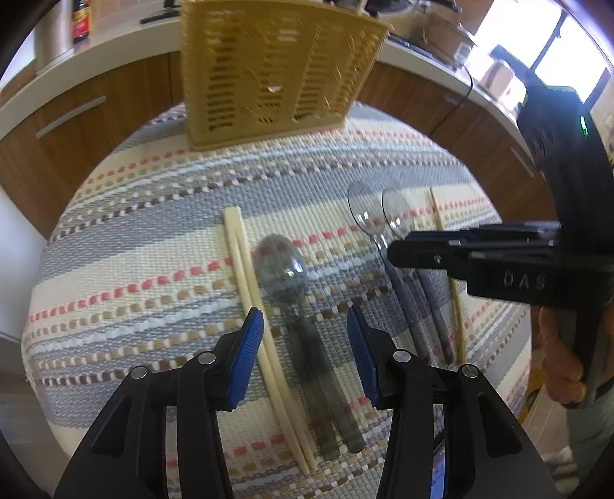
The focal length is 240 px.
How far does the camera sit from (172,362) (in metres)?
0.12

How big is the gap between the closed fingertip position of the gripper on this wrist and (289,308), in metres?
0.03

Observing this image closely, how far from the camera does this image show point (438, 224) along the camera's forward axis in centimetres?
22.8

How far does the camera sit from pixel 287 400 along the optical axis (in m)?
0.13

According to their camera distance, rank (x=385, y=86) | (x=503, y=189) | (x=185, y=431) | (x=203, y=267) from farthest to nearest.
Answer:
(x=503, y=189), (x=385, y=86), (x=203, y=267), (x=185, y=431)

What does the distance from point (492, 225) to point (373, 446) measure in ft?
0.62

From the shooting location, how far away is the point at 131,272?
0.14 meters

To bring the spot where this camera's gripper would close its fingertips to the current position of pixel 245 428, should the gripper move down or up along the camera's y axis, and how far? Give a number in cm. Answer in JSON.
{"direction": "down", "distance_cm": 7.3}

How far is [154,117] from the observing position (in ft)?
0.91

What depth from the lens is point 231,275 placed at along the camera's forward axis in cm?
15.5

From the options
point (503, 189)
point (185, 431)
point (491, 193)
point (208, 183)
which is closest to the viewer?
point (185, 431)

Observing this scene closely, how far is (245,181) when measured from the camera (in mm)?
189

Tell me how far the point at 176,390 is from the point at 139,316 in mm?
95

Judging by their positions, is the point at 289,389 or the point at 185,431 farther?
the point at 289,389

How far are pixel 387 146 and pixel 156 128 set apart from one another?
277 millimetres

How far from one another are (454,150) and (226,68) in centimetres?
106.4

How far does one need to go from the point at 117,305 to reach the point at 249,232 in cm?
11.5

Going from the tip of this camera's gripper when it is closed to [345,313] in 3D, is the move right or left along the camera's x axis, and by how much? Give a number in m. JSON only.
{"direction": "right", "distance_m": 0.028}

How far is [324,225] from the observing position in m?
0.19

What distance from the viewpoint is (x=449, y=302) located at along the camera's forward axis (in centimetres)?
19.0

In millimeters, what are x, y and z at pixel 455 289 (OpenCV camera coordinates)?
(145, 34, 195)

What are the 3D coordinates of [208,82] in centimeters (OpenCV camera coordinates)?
(-7.6, -13.3, 13.4)

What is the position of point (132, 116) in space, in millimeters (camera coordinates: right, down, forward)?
(-275, -220, 247)

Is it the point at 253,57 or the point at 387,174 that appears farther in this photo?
the point at 387,174

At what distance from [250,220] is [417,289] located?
0.15 meters

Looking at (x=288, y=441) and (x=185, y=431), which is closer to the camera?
(x=185, y=431)

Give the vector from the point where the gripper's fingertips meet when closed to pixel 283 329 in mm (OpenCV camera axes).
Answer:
(-15, 14, 17)
